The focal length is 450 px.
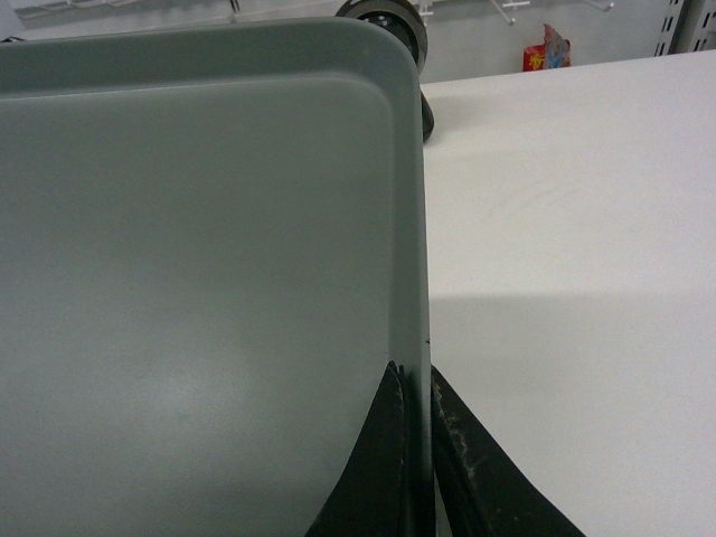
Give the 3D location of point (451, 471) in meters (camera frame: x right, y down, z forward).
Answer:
(0.015, 0.035, 0.077)

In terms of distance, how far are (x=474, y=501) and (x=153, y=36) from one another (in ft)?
0.55

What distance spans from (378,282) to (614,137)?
1.331ft

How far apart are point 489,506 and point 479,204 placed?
32.9 centimetres

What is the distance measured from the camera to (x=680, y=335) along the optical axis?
253 mm

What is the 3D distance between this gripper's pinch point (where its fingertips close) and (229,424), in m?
0.04

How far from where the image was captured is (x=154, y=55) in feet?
0.51

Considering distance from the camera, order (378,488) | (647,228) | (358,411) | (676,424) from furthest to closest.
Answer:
(647,228) → (676,424) → (358,411) → (378,488)

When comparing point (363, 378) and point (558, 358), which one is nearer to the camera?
point (363, 378)

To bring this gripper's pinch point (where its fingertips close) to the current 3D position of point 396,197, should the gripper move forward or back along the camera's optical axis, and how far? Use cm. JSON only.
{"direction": "forward", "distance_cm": 2.5}

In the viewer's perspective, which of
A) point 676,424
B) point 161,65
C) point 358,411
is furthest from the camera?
point 676,424

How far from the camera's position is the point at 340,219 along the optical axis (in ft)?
0.42

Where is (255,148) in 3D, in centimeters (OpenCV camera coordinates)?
(-3.5, -4.1, 14.5)

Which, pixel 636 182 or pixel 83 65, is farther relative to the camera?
pixel 636 182

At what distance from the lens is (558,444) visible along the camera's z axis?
0.712 ft

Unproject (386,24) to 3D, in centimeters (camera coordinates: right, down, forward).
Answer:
(2.0, -21.8, 38.6)

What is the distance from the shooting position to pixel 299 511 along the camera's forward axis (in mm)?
94

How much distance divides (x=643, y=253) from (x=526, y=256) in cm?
7.8

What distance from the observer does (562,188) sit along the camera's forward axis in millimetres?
371

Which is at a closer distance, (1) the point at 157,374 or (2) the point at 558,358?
(1) the point at 157,374

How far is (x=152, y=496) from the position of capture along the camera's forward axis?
9.8cm

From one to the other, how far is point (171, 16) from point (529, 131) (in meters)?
0.85

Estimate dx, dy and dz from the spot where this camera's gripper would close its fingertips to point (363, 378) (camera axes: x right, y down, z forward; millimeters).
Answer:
(-9, 2, 4)

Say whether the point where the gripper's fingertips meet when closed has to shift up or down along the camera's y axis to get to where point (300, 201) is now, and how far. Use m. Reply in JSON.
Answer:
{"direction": "up", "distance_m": 0.044}

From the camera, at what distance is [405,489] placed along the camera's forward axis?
67 millimetres

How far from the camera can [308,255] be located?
0.12 m
